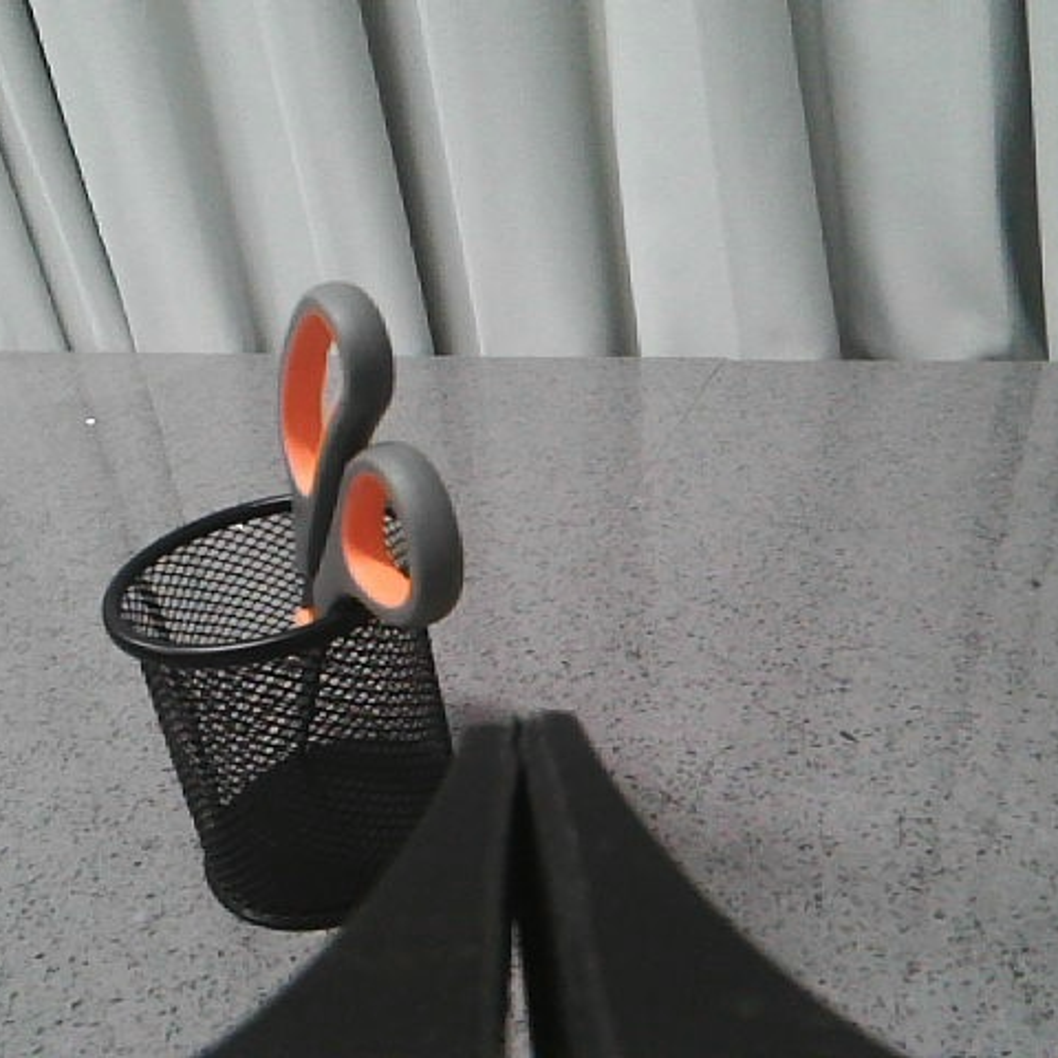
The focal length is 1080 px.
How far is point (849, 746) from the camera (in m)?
0.345
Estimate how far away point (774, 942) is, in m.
0.281
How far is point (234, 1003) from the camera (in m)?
0.285
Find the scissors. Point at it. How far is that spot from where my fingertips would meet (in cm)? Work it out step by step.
Where the fingertips would meet: at (532, 799), depth ≈ 11.7 cm
Scissors: at (353, 486), depth ≈ 24.0 cm
Forward = object depth - fingertip depth = 24.0 - 11.7 = 12.3 cm
Right of the fingertips ≈ -3.9 cm
Down from the fingertips ≈ -3.6 cm
Distance = √(forward² + right² + down²) = √(12.3² + (-3.9)² + (-3.6)²) = 13.4 cm
